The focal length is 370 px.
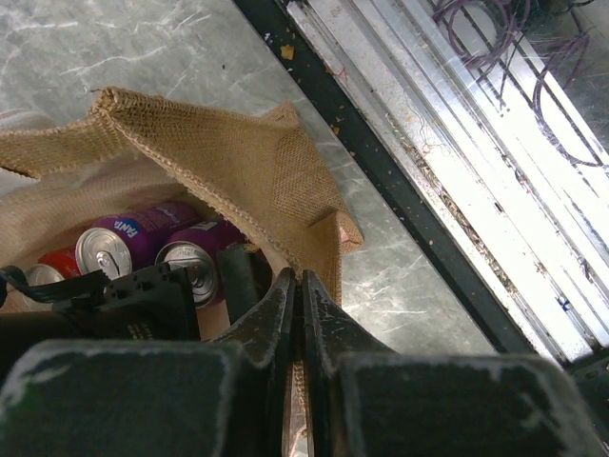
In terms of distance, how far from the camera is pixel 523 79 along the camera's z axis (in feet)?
0.985

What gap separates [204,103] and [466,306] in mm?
323

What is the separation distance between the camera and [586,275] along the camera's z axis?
322 millimetres

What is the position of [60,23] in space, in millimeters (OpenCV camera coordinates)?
(-254, -217, 385)

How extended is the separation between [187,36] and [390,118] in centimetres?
21.0

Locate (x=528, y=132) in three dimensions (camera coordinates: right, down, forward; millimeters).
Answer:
(188, -82, 308)

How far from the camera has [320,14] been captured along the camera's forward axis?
32.4 centimetres

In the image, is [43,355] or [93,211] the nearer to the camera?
[43,355]

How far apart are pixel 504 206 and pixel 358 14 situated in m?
0.209

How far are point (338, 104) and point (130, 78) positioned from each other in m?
0.216

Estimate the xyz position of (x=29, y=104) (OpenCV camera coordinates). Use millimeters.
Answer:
(-308, -143, 416)

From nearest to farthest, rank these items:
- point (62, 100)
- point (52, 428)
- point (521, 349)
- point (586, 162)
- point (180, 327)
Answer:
point (52, 428) → point (180, 327) → point (586, 162) → point (521, 349) → point (62, 100)

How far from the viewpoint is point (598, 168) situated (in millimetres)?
303

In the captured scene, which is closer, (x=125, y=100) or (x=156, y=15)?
(x=125, y=100)

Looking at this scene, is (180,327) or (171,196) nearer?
(180,327)

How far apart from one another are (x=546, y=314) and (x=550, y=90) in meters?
0.195

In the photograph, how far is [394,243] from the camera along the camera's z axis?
0.356 m

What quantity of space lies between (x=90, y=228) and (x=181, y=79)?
17.3cm

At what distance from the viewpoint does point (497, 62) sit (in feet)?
0.990

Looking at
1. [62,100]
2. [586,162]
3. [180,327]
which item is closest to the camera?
[180,327]

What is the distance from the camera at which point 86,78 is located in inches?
15.44

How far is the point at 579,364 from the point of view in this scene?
33.7cm

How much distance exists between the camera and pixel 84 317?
17.0 cm
